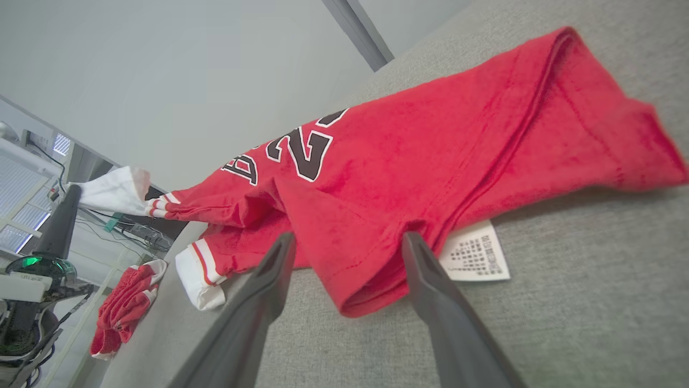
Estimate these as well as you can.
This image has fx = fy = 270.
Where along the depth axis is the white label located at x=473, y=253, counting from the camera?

113 millimeters

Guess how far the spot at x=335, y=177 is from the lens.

201 millimeters

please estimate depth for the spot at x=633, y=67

111 millimeters

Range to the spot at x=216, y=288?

237 millimeters

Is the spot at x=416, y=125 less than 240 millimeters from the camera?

yes

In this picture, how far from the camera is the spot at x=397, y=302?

125 millimeters

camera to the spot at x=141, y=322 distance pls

407 millimeters

